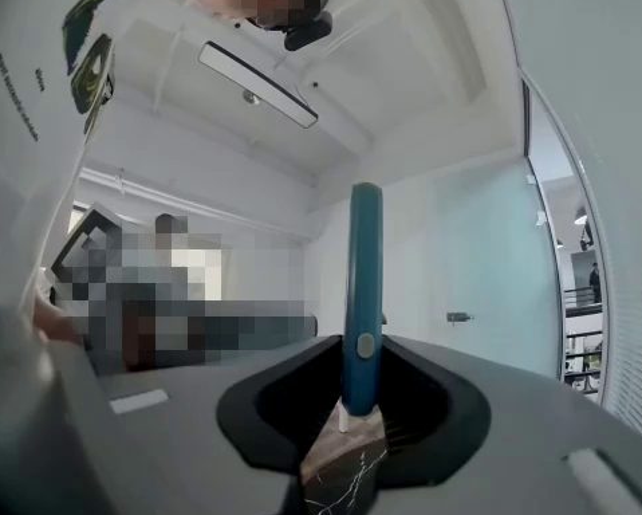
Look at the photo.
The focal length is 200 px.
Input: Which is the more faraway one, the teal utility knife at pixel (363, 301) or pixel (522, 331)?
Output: The more distant is pixel (522, 331).
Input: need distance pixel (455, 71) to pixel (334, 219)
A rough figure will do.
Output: Somewhere around 246 cm.
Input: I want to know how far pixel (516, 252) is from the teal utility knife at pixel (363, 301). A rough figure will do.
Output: I'd say 182 cm.
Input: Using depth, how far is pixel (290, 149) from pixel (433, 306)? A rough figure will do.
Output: My estimate is 290 cm.
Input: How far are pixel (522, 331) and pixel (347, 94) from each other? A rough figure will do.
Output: The distance is about 301 cm.
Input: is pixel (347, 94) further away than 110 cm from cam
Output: yes
